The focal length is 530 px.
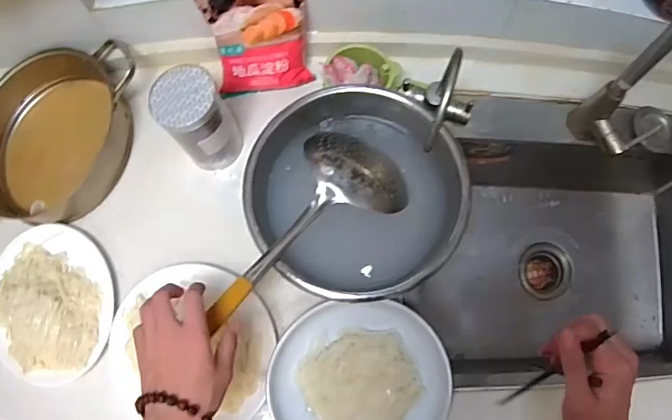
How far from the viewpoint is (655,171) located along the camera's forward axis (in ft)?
2.883

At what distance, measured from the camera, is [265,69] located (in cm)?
72.6

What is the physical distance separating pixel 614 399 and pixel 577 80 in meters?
0.580

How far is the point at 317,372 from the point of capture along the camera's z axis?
656 mm

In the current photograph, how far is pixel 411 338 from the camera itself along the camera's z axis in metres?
0.665

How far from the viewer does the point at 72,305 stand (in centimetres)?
68.3

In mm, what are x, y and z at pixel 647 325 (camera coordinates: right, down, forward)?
(606, 209, 876)

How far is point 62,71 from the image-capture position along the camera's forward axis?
72.8 cm

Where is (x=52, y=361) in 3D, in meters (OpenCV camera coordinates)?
(-0.421, 0.214, 0.672)

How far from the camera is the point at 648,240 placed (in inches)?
36.24

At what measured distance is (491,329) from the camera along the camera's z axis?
901 mm

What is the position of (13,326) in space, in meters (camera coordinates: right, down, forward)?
(-0.475, 0.159, 0.656)

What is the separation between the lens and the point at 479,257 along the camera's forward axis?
95.8 cm
